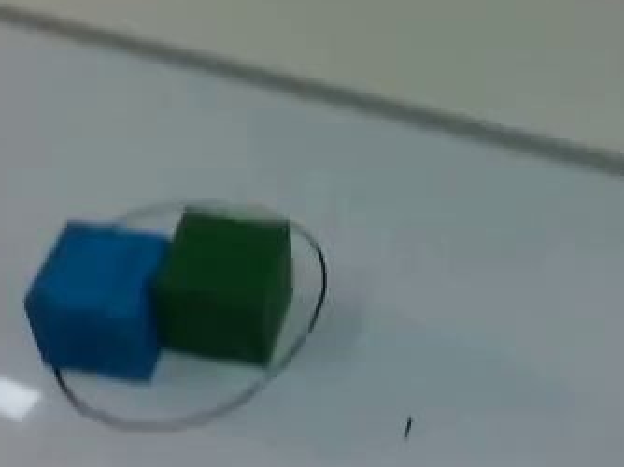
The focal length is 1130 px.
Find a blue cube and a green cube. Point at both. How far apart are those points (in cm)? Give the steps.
Blue cube: at (88, 307), depth ≈ 46.9 cm
Green cube: at (221, 286), depth ≈ 47.8 cm
Gap across the image ≈ 5.4 cm
Depth gap = 47.8 − 46.9 = 0.9 cm
Distance = √(gap across the image² + depth gap²) = √(5.4² + 0.9²) = 5.5 cm
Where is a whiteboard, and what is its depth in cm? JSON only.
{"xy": [537, 296], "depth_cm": 54.2}
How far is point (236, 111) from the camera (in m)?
0.65
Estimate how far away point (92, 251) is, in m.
0.49
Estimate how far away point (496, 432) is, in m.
0.48
